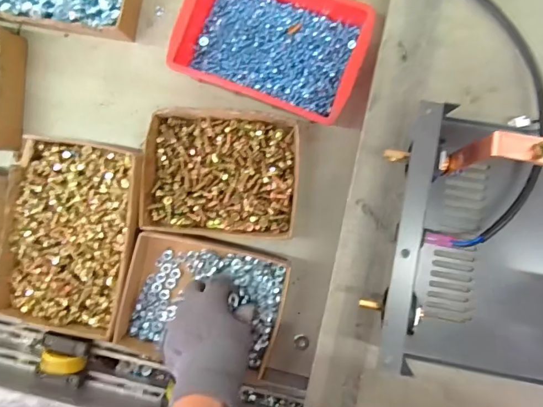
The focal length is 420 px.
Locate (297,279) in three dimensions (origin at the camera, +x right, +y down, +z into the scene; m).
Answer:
(0.031, 0.090, 0.503)

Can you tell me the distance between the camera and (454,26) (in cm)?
40.7

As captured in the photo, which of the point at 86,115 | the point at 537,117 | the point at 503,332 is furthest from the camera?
the point at 86,115

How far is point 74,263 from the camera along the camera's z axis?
495mm

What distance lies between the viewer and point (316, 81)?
1.565 feet

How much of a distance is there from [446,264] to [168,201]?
1.023 ft

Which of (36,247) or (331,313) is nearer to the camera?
(331,313)

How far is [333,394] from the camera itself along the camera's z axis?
0.427m

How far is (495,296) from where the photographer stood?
0.485 metres

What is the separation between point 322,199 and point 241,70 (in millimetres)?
181

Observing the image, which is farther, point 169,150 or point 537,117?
point 169,150

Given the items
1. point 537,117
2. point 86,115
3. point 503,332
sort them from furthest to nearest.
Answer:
point 86,115 > point 503,332 > point 537,117

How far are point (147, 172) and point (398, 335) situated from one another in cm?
31.7

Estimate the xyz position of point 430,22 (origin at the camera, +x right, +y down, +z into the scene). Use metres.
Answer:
(0.159, -0.180, 0.409)

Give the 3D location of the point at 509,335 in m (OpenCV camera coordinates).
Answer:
(0.263, 0.145, 0.465)

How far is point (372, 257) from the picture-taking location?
0.418 metres

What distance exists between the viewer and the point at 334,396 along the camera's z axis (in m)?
0.426

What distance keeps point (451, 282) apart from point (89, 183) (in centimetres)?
40.4

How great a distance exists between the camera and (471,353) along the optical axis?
483mm

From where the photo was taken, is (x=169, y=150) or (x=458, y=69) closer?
(x=458, y=69)

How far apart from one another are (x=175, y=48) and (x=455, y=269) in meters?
0.371

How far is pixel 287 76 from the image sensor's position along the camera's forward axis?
18.81 inches
